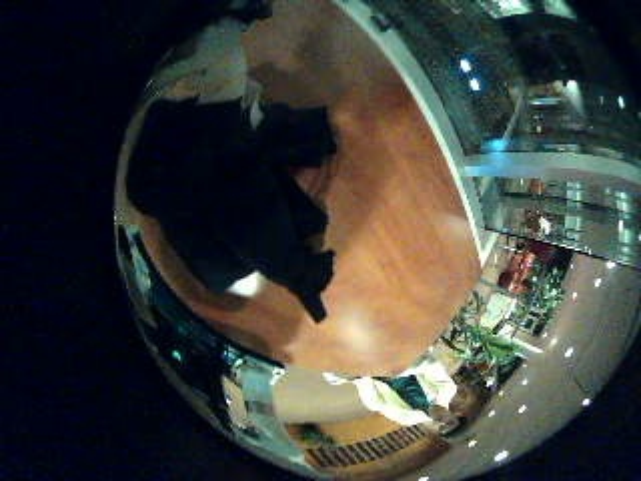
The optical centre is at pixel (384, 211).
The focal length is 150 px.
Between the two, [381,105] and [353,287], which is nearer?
[381,105]

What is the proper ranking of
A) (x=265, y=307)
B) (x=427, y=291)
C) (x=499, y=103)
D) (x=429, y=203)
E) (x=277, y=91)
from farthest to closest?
(x=499, y=103)
(x=427, y=291)
(x=429, y=203)
(x=265, y=307)
(x=277, y=91)

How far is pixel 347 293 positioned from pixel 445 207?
0.297 m

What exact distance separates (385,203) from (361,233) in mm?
68

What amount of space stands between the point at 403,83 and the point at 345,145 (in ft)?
0.627

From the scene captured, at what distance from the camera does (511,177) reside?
1.909ft

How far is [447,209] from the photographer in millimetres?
369

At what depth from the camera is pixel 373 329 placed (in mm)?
306

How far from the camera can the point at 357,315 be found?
0.276 m

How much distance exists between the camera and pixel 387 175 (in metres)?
0.263

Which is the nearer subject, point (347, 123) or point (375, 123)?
point (347, 123)

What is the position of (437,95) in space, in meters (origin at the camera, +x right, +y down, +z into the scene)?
(0.274, -0.601, 0.626)

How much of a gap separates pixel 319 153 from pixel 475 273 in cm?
69.2

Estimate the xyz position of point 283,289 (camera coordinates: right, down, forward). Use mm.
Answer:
(-162, 125, 195)

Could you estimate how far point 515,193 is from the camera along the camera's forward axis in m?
0.697

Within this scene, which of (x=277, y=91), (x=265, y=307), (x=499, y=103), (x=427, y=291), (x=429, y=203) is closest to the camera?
(x=277, y=91)

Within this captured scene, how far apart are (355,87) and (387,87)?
0.066 metres

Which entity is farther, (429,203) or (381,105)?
(429,203)

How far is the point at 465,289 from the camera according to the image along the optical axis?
0.529 m

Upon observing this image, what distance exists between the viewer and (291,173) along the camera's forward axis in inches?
7.18

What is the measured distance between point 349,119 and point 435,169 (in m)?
0.212

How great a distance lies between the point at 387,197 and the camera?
0.270 metres

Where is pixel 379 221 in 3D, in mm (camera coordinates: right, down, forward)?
(-9, 18, 269)
